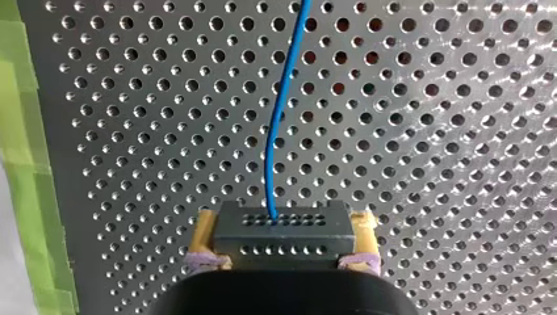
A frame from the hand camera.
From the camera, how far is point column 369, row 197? About 12.1 in.
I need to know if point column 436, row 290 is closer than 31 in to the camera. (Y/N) Y.
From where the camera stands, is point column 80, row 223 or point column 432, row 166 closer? Point column 432, row 166.
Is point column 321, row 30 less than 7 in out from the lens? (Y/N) N.
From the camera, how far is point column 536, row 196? About 11.6 in.
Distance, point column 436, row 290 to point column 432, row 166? About 4.7 in.
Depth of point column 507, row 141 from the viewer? About 10.9 in.
